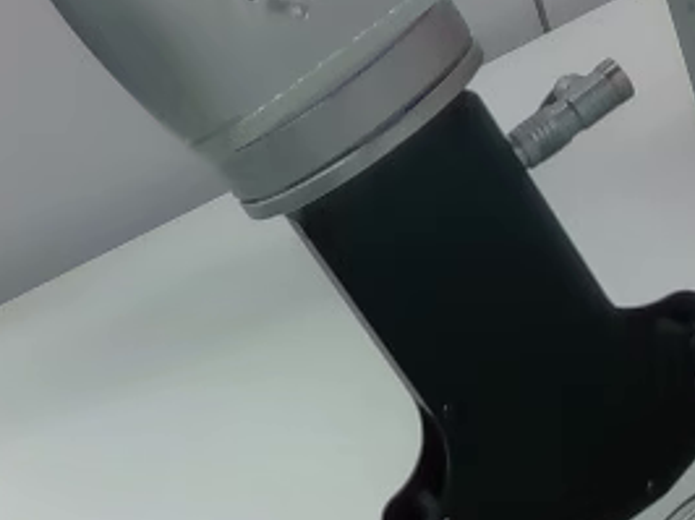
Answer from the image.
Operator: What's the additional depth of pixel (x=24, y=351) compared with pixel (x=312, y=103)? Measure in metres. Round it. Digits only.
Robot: 0.42
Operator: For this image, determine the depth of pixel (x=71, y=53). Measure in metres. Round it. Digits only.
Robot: 0.75
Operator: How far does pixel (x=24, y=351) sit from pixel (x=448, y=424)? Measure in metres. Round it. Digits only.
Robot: 0.42
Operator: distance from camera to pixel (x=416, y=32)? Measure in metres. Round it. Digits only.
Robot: 0.28
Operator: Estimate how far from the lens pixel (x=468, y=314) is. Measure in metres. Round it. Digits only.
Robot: 0.30
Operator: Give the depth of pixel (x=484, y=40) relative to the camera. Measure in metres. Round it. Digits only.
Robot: 0.80
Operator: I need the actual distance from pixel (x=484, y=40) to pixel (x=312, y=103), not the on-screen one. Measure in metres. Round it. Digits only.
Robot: 0.54
